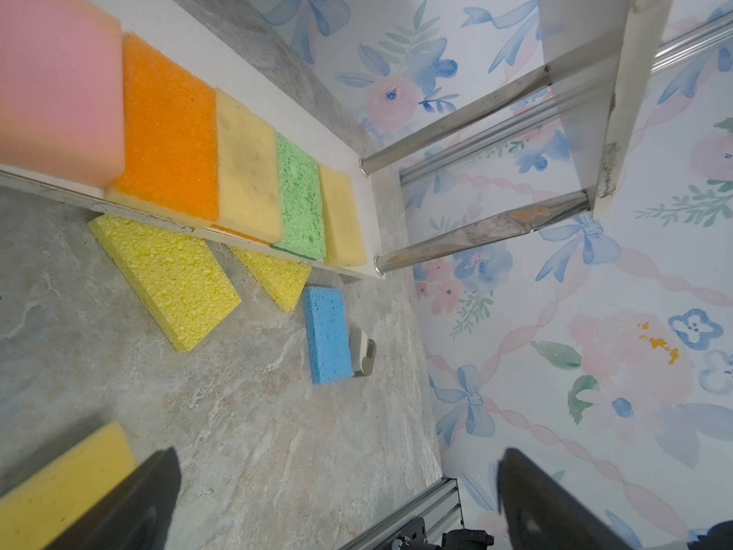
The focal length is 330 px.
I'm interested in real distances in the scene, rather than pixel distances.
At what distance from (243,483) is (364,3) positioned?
667mm

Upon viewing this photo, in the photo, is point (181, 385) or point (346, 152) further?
point (346, 152)

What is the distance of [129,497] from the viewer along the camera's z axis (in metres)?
0.07

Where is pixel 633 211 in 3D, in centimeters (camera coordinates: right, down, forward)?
(51.5, -11.6, 69.7)

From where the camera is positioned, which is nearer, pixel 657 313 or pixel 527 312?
pixel 657 313

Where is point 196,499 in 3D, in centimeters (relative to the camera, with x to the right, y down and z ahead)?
(-14.3, 17.5, 26.6)

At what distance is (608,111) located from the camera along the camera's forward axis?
20.4cm

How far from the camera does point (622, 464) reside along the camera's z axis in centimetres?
62.1

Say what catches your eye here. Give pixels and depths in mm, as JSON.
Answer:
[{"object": "mustard yellow sponge", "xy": [24, 497], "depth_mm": 167}]

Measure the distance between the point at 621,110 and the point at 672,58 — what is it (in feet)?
2.45

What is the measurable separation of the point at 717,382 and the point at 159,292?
2.666 ft

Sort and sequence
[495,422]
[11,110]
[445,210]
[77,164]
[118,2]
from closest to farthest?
[11,110] < [77,164] < [118,2] < [495,422] < [445,210]

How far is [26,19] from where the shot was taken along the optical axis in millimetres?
154

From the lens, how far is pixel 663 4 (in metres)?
0.14

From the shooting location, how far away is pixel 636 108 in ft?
0.67

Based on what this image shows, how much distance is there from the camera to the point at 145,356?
25.5cm

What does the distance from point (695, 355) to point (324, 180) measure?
67.3 cm

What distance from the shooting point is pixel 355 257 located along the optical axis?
16.36 inches
